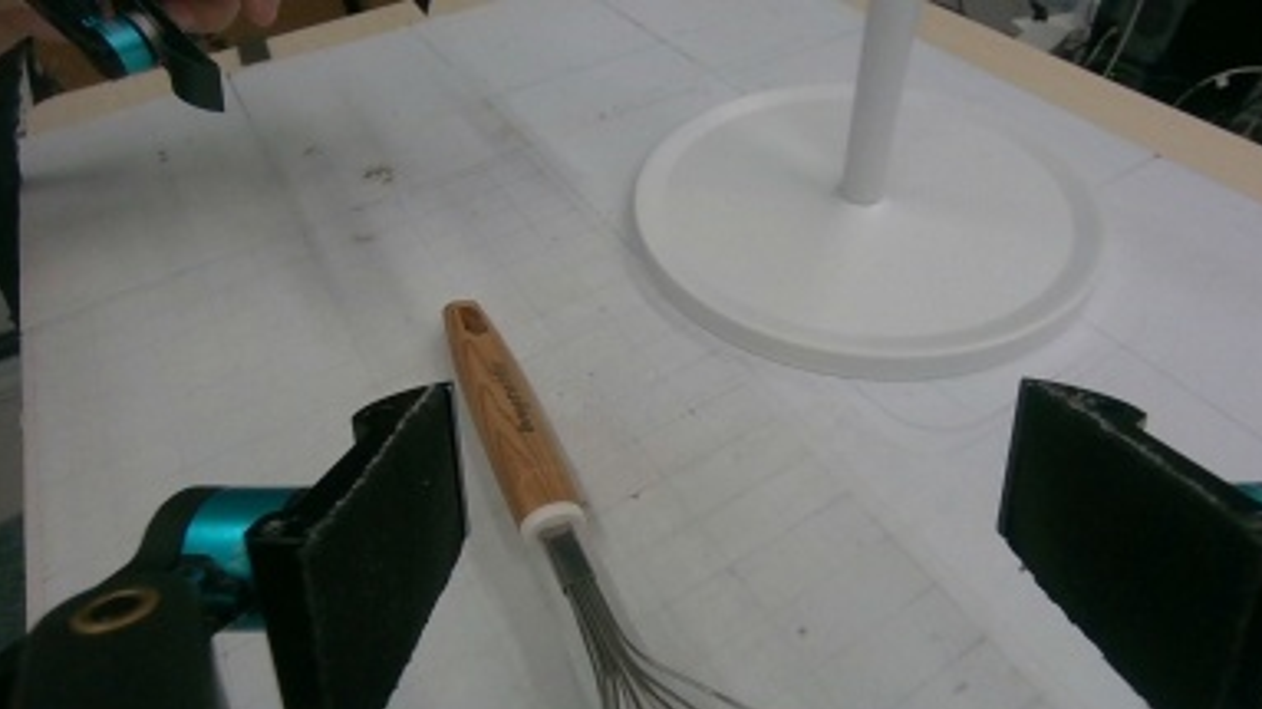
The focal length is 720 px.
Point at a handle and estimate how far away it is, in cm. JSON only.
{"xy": [512, 423], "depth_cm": 23.2}
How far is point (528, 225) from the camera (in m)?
0.342
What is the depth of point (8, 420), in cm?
114.5
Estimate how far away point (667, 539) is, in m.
0.228
